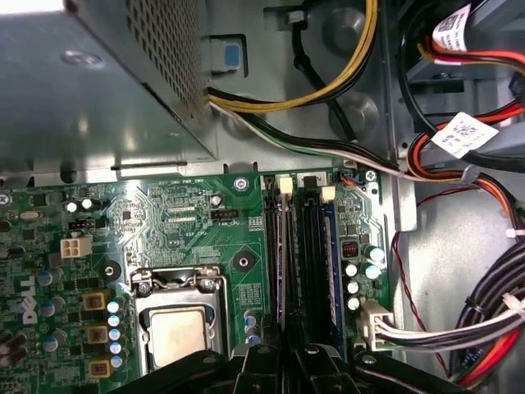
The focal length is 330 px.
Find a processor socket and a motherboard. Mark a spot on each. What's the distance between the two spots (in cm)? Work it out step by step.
Processor socket: at (181, 303), depth ≈ 17.7 cm
Motherboard: at (128, 277), depth ≈ 18.2 cm
Gap across the image ≈ 3.4 cm
Depth gap = 18.2 - 17.7 = 0.5 cm
Distance = √(gap across the image² + depth gap²) = √(3.4² + 0.5²) = 3.4 cm
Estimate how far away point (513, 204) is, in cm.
15.0
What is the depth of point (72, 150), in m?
0.135
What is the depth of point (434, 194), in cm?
19.8
